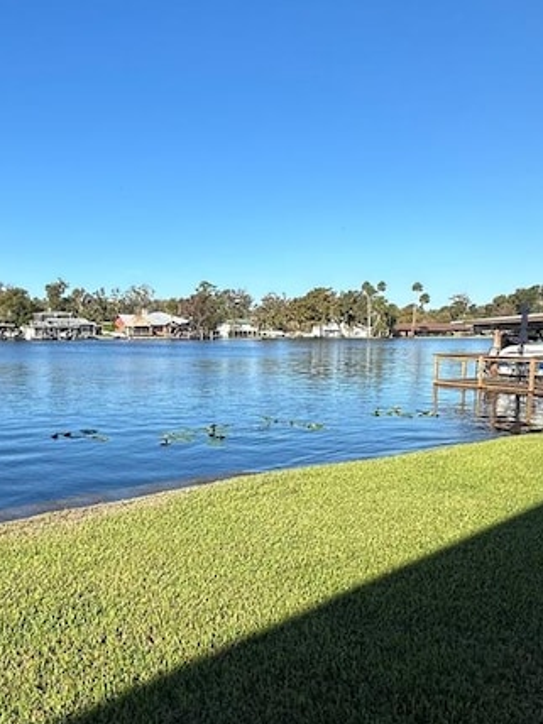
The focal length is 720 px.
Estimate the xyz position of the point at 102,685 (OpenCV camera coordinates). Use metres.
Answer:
(-0.85, 1.63, 3.42)

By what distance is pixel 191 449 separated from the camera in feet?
55.1

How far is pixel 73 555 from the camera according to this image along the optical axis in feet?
19.1

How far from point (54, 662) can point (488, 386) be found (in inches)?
1019

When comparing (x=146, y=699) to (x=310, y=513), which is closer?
(x=146, y=699)

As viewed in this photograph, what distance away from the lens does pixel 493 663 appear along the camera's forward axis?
374cm

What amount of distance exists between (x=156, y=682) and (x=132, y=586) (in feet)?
5.24

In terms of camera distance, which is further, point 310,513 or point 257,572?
point 310,513

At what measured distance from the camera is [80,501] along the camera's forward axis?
1047 cm

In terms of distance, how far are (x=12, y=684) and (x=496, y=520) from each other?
4986 millimetres

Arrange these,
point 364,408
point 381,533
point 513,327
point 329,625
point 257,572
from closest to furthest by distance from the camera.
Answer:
1. point 329,625
2. point 257,572
3. point 381,533
4. point 364,408
5. point 513,327

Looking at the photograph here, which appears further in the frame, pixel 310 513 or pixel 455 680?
pixel 310 513

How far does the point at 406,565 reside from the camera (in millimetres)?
5486

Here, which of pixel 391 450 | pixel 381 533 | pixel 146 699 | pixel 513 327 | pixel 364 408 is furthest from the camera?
pixel 513 327

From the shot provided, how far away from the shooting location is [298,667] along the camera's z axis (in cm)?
365

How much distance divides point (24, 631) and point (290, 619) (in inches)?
63.6

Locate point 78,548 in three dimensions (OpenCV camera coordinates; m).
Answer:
(-1.69, 1.65, 6.04)

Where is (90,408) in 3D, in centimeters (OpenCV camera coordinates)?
(-661, 177, 2544)

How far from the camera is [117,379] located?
129 feet

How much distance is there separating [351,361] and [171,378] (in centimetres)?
2637

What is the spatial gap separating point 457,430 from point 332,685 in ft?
63.8

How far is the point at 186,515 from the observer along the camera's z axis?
291 inches

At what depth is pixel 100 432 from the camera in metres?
19.2
